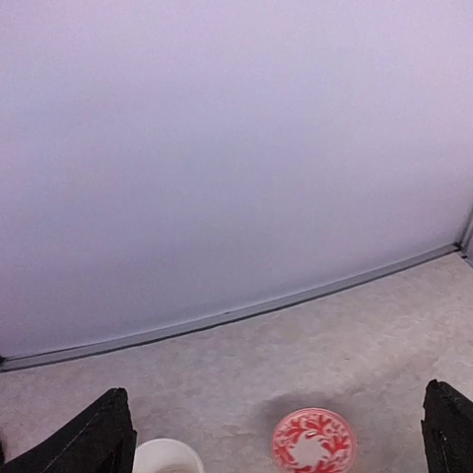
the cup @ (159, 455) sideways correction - 5.3 inches to the left.
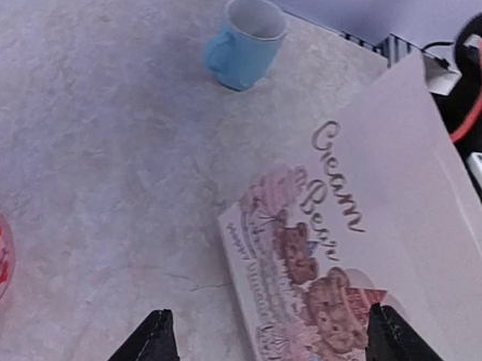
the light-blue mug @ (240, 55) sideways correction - 1.2 inches to the left.
